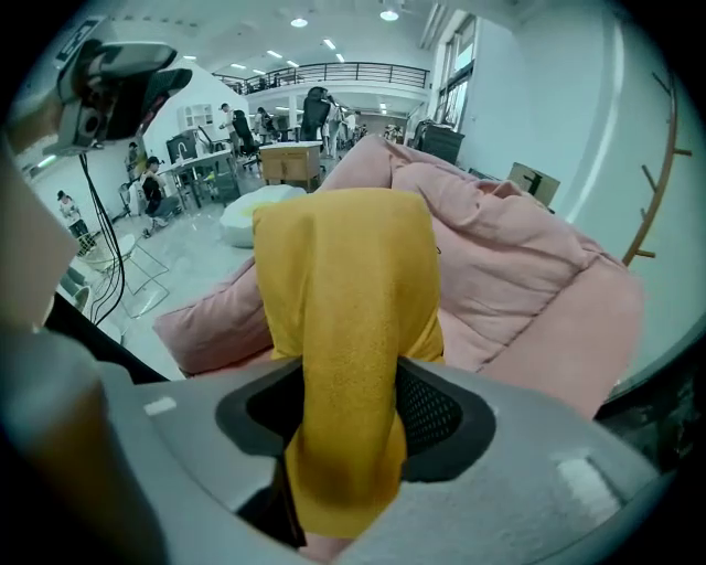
<question>Say the depth of pixel 470,264. I need it in cm.</question>
<answer>The depth is 22.4 centimetres.</answer>
<question>What's the camera's distance to the pillow at 343,288? I need it in cm.</question>
<answer>Its depth is about 9.6 centimetres.</answer>
<question>Pixel 482,208 from the pillow at 343,288, distance? I need it in cm.</question>
<answer>24.4 centimetres</answer>
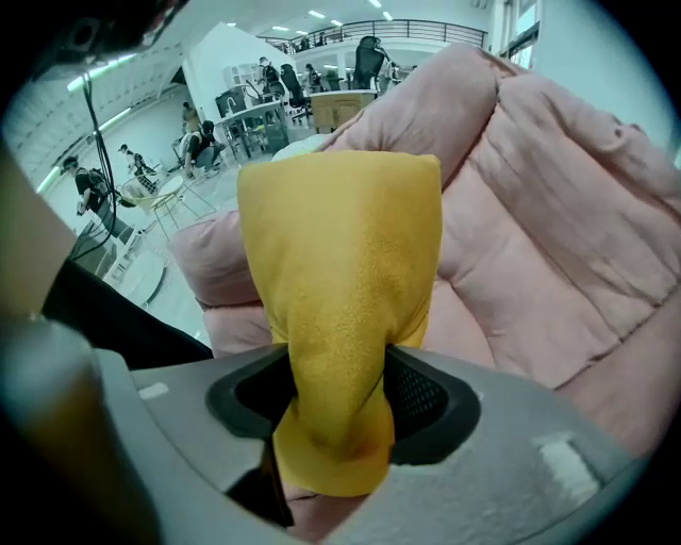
<question>Say the depth of the fabric at 341,278. I need it in cm.</question>
<answer>The depth is 7.3 centimetres.</answer>
<question>What's the camera's distance to pixel 438,360? I need it in cm.</question>
<answer>Its depth is about 6.0 centimetres.</answer>
<question>Pixel 342,155 from the fabric at 341,278, distance? I need it in cm.</question>
<answer>6.5 centimetres</answer>
